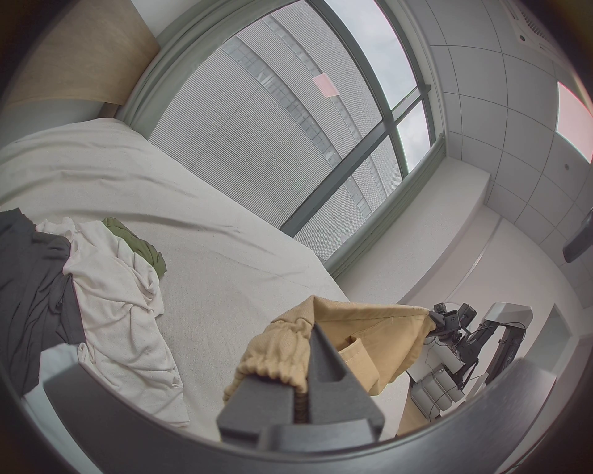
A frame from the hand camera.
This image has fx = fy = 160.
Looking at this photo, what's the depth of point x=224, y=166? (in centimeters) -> Measured from the camera, point x=224, y=166 is 104.3 cm away.
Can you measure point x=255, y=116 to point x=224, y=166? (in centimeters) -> A string stretched from point x=255, y=116 to point x=224, y=166 would measure 42.1 cm.
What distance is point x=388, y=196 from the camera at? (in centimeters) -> Point x=388, y=196 has a depth from the camera of 179.8 cm.
